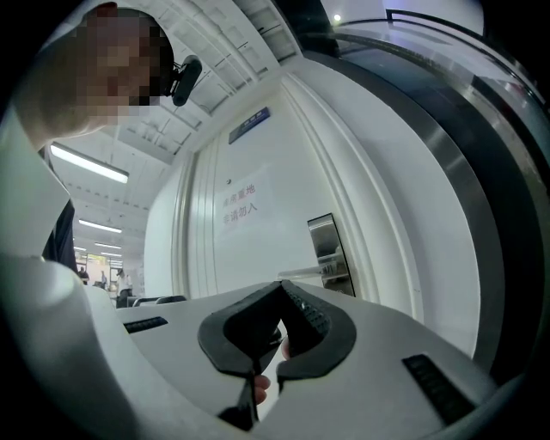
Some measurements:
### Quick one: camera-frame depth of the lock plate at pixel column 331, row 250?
The camera sees the lock plate at pixel column 331, row 250 at a depth of 29.5 cm.

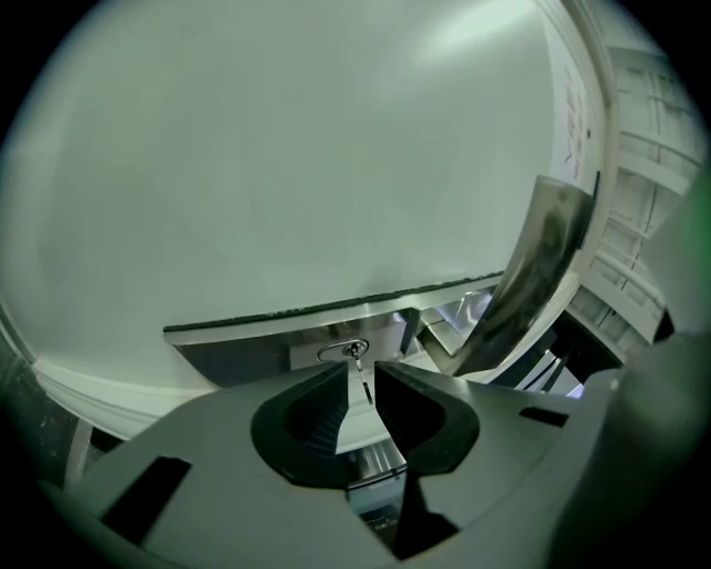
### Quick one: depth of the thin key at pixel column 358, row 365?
The camera sees the thin key at pixel column 358, row 365 at a depth of 12.9 cm.

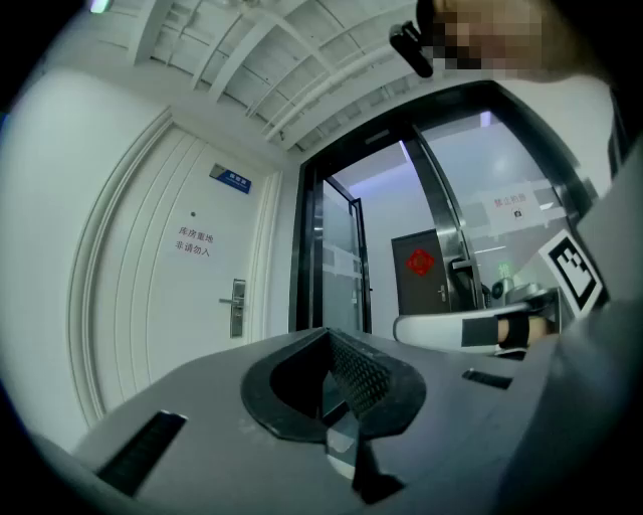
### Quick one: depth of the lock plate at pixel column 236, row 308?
The camera sees the lock plate at pixel column 236, row 308 at a depth of 77.8 cm.

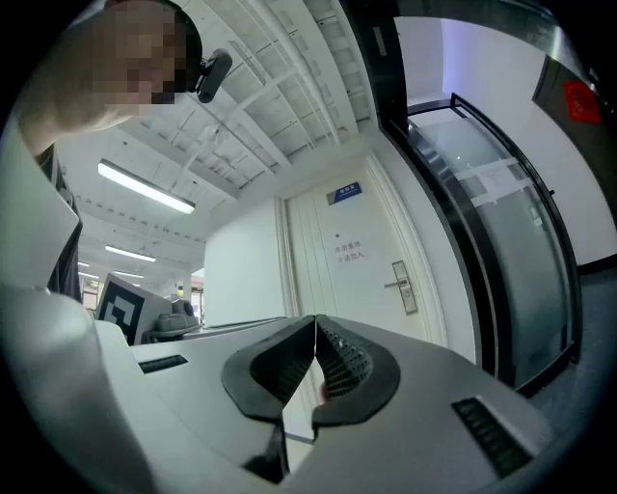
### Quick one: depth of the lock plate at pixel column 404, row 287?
The camera sees the lock plate at pixel column 404, row 287 at a depth of 77.5 cm.

